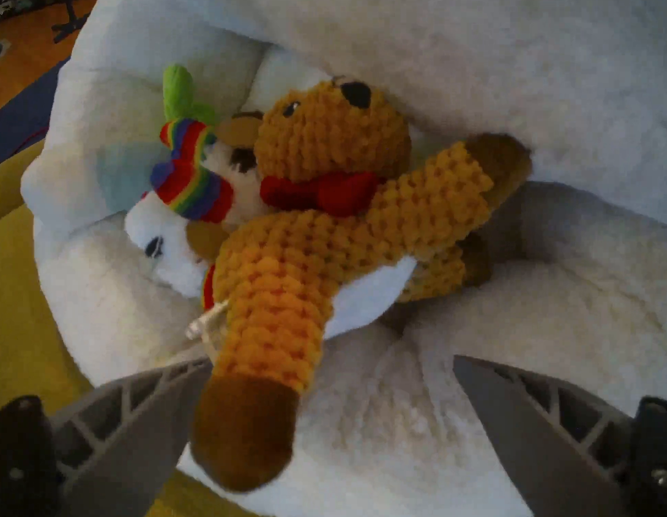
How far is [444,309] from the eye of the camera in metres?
0.175

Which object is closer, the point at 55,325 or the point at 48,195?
the point at 48,195

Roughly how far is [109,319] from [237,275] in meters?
0.115

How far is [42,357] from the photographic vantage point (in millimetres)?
251

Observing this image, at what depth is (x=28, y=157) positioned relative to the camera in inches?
17.31

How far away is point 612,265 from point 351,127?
12.7 cm

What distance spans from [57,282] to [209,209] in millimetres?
142

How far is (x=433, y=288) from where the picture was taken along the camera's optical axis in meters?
0.159

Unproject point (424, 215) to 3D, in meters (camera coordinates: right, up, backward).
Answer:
(0.032, 0.016, -0.118)

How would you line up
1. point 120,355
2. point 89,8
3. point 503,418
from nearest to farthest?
point 503,418
point 120,355
point 89,8

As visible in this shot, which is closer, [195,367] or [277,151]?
[195,367]

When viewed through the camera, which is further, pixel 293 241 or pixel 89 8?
pixel 89 8

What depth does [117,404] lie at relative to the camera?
0.072 metres

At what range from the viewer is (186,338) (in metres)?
0.170

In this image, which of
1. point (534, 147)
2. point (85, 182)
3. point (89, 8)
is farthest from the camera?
point (89, 8)

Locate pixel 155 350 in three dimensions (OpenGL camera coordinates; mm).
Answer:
(-92, -47, -164)

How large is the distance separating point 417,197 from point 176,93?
213mm

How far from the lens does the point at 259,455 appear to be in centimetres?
7.4

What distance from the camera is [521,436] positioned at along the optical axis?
0.230 ft

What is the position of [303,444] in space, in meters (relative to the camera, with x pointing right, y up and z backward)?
(-0.013, -0.080, -0.136)

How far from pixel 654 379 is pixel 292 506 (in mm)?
162

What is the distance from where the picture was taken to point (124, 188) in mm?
193

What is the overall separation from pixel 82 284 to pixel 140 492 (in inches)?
6.21
